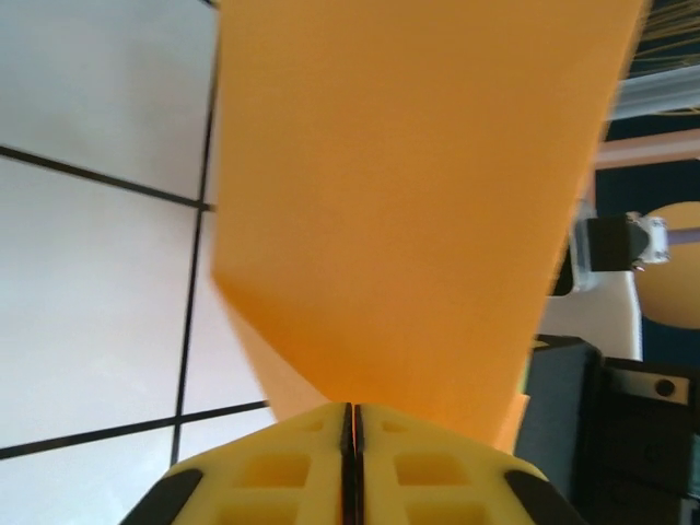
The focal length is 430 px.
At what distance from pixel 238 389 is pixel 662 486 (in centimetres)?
18.2

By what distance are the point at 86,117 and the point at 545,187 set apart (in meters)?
0.165

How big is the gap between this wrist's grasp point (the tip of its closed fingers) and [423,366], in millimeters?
25

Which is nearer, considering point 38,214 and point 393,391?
point 393,391

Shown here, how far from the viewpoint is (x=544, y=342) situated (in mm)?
148

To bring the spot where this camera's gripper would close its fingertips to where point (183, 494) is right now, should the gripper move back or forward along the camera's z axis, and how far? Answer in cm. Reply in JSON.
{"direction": "back", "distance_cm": 3.5}

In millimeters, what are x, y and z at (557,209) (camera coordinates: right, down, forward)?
(44, -12, 90)

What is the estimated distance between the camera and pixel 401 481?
6.9cm

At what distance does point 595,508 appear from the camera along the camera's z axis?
149mm

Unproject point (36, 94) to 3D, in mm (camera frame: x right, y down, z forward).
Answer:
(-110, -60, 151)

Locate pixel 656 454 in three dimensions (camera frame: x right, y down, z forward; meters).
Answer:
(0.105, 0.064, 0.145)

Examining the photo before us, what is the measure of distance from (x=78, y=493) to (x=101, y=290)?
0.077 metres

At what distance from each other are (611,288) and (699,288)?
1.836ft

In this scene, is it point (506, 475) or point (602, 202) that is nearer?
point (506, 475)

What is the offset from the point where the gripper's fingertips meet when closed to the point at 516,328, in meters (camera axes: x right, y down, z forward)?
(0.037, -0.020, 0.003)

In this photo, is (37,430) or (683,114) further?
(683,114)

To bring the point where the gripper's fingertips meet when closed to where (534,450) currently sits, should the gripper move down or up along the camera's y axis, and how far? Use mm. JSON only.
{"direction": "down", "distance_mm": 23}

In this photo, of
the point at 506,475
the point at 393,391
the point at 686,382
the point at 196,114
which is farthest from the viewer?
the point at 196,114

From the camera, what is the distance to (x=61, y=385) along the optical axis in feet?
0.518

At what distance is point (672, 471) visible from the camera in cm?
14.1

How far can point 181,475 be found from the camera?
0.063m

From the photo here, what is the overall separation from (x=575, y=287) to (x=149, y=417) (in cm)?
19.1

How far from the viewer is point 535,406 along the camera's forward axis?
0.132 m

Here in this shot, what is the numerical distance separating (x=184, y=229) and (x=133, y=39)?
0.081 metres

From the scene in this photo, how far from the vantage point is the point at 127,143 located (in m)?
0.177

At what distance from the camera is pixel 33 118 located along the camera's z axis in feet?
0.493

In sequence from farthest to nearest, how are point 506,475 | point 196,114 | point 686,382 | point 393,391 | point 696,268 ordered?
1. point 696,268
2. point 196,114
3. point 686,382
4. point 393,391
5. point 506,475
